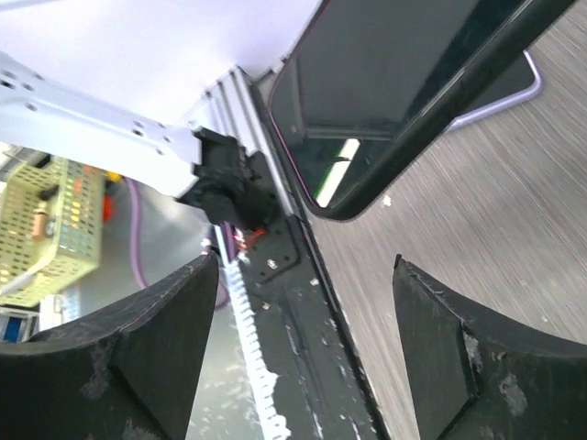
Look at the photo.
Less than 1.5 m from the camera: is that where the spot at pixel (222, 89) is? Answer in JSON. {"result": true}
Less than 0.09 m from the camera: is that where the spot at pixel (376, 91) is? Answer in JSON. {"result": false}
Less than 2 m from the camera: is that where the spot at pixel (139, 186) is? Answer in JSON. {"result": true}
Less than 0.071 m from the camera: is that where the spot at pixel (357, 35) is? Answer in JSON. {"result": false}
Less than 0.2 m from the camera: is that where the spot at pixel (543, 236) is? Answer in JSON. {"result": false}
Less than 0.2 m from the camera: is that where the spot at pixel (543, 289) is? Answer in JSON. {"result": false}
